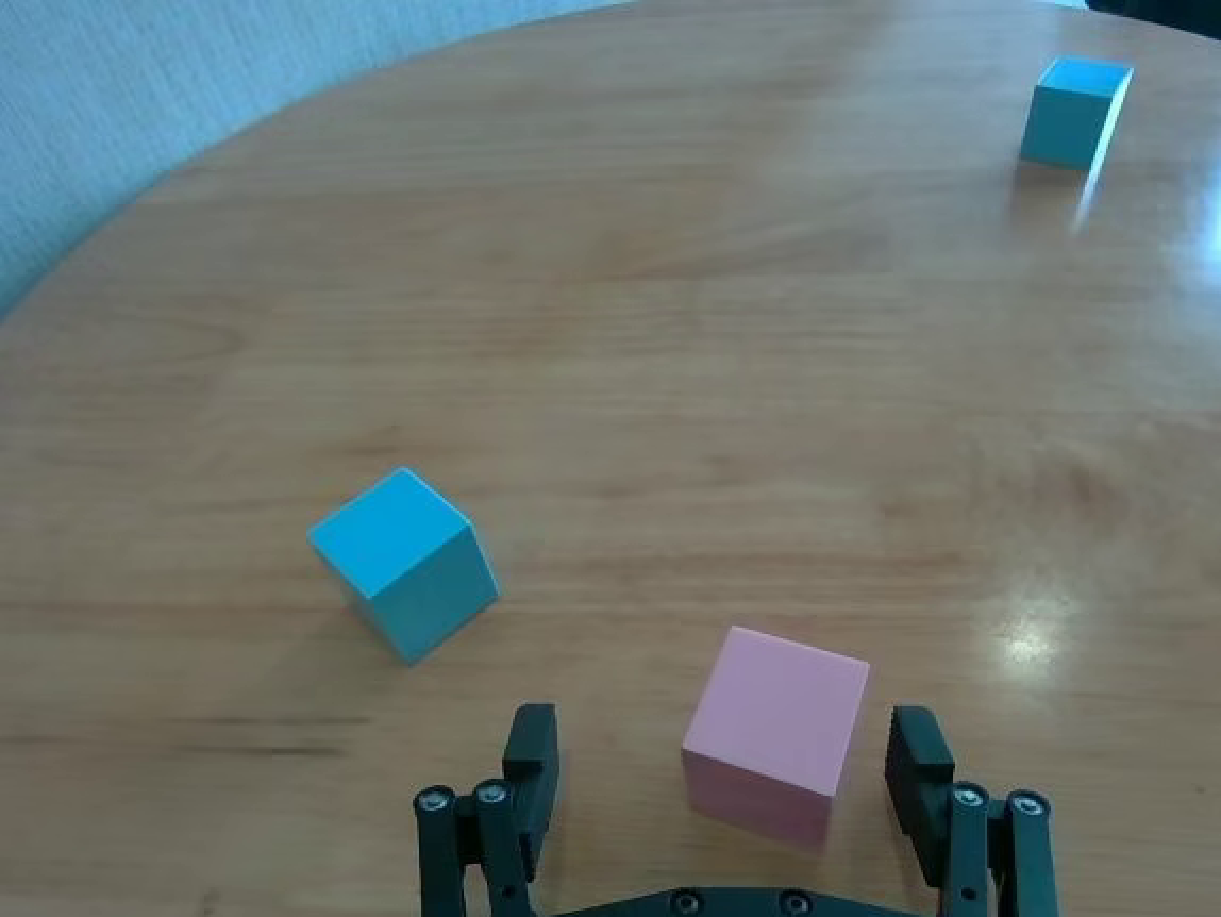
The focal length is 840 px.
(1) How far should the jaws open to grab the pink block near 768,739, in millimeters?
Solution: Roughly 29 millimeters
